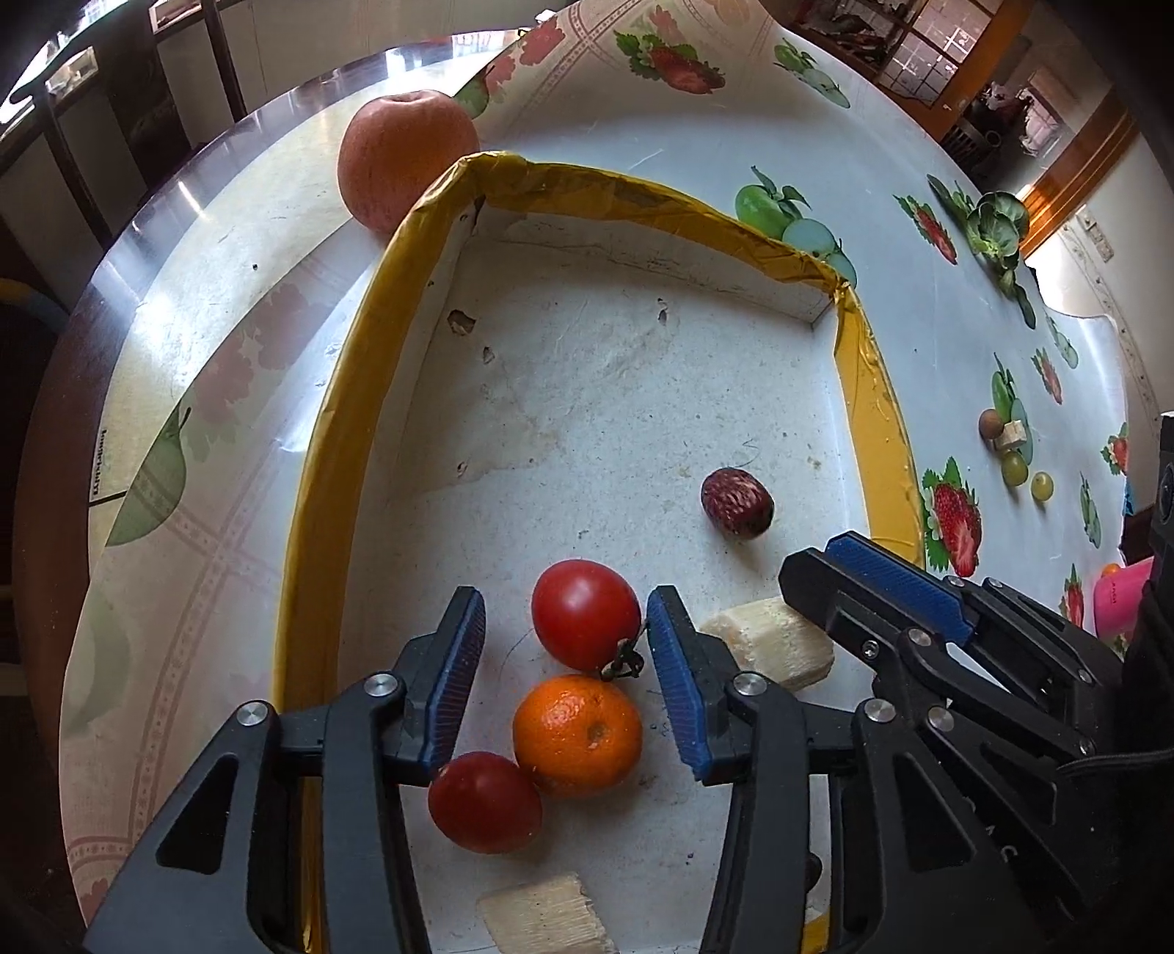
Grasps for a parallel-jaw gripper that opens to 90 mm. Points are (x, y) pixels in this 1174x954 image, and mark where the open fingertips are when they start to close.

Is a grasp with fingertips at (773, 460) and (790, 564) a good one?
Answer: No

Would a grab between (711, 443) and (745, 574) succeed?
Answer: Yes

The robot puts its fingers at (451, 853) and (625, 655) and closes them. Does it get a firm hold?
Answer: Yes

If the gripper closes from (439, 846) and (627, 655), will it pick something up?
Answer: Yes

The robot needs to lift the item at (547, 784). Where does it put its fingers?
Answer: [[448, 703], [618, 806]]

